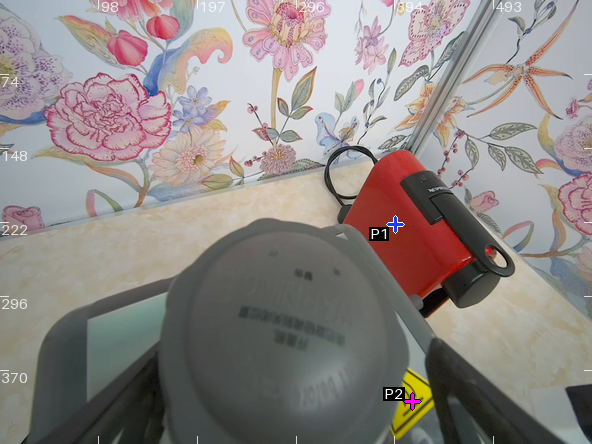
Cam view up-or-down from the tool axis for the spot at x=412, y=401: down
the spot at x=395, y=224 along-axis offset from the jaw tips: 9.6in
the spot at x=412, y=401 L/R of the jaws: right
